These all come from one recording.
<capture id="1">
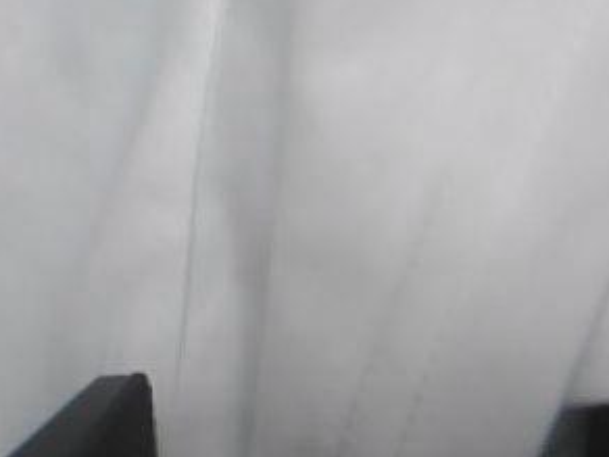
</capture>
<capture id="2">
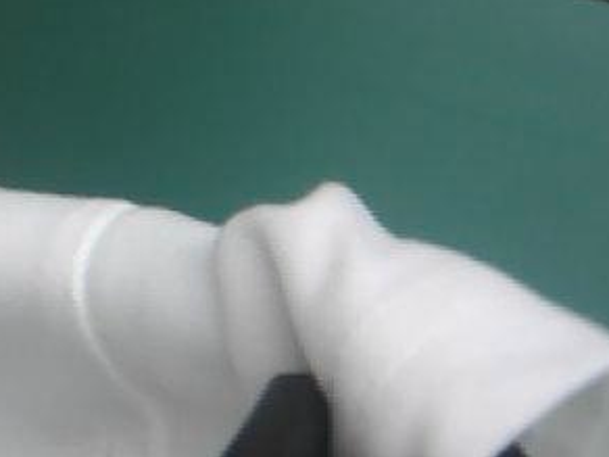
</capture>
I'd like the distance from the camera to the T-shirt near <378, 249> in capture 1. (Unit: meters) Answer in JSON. {"value_m": 0.111}
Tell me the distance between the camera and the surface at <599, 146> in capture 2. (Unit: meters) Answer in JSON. {"value_m": 0.300}
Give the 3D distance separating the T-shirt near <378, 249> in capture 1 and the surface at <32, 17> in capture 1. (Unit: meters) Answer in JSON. {"value_m": 0.056}
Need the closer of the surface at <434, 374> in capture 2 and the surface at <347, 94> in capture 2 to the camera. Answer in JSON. {"value": "surface at <434, 374> in capture 2"}
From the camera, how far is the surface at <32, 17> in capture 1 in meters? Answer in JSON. {"value_m": 0.133}
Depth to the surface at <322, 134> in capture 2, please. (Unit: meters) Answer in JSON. {"value_m": 0.299}
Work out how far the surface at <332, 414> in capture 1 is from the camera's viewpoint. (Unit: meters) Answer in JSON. {"value_m": 0.116}
